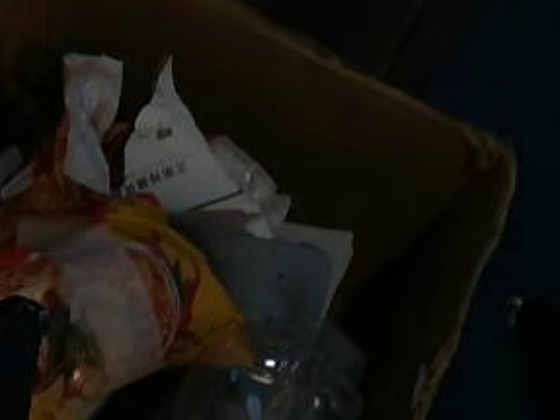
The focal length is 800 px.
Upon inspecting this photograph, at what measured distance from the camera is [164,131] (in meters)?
0.361

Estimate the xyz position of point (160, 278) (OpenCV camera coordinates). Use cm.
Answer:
(-4.4, 2.5, 28.7)

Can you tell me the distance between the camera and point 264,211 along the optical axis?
36.0 cm

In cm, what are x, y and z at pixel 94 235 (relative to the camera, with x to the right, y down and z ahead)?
(-6.9, 0.9, 28.9)

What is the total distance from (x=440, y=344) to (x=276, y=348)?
2.83 inches

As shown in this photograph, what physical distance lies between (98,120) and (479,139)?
182mm

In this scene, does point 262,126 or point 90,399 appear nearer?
point 90,399

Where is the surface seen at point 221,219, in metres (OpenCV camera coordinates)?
(-0.026, 0.004, 0.346)

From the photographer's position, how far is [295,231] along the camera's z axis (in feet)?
1.172

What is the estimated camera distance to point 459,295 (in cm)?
34.7

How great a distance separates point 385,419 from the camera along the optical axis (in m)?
0.330

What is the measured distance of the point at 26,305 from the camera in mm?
101

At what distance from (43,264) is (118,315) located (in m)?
0.032

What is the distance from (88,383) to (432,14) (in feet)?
1.718

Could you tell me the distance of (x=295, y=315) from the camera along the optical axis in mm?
327

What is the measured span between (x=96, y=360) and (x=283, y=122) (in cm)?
19.6

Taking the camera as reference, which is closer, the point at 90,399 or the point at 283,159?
the point at 90,399

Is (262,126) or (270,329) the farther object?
(262,126)

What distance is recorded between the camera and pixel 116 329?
0.273 meters

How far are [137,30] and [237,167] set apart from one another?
9.8cm

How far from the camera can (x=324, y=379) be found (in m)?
0.308
